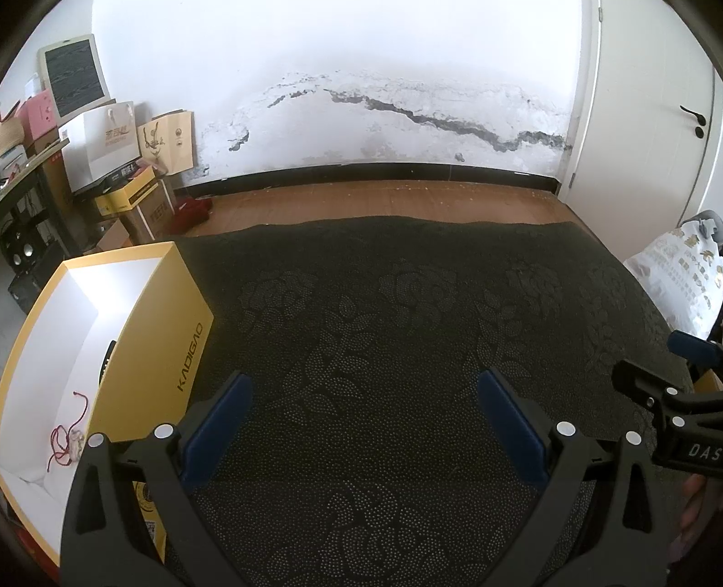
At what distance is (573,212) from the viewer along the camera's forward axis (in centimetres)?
134.8

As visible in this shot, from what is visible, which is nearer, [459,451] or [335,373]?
[459,451]

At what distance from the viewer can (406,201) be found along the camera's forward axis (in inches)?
52.50

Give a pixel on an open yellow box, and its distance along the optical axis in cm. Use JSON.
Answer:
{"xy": [151, 334], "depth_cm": 17.3}

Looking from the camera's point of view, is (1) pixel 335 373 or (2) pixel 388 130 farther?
(2) pixel 388 130

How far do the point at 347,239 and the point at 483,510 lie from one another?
351mm

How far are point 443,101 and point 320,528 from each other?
5.324ft

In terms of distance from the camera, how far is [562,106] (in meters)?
1.073

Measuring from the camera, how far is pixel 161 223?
1.154 m

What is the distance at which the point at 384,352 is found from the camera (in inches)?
10.22

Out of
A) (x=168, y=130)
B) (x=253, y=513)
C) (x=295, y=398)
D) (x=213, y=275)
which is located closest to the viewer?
(x=253, y=513)

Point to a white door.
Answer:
[652, 111]

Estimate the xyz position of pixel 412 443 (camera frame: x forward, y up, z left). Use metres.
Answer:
(0.199, -0.121, -0.041)

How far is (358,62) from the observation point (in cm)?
101.4

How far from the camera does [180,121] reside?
102.5 cm

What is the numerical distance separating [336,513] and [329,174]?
1545 millimetres

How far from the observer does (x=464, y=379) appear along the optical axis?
23.7 cm

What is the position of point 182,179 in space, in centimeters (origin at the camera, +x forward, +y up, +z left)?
(136.1, 70.1, 110.0)

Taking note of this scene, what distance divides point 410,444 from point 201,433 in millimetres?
177

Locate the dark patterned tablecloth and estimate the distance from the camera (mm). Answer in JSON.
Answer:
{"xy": [383, 316], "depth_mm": 289}
